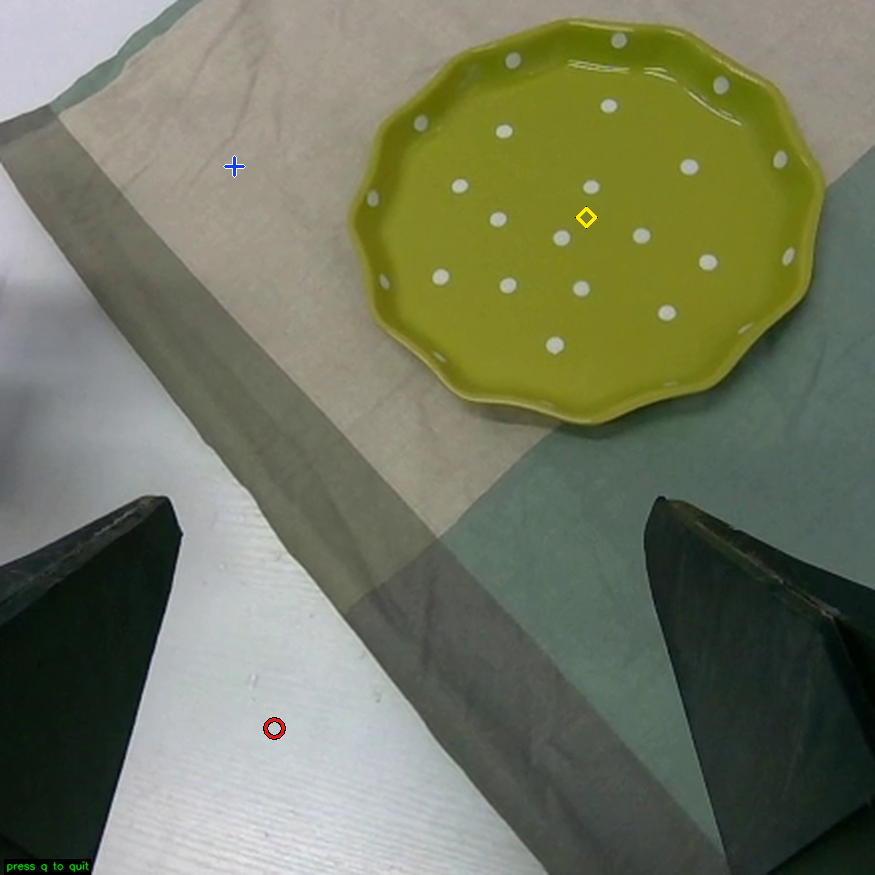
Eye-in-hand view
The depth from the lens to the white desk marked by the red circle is 12.2 in.
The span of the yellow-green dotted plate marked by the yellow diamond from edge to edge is 7.5 in.
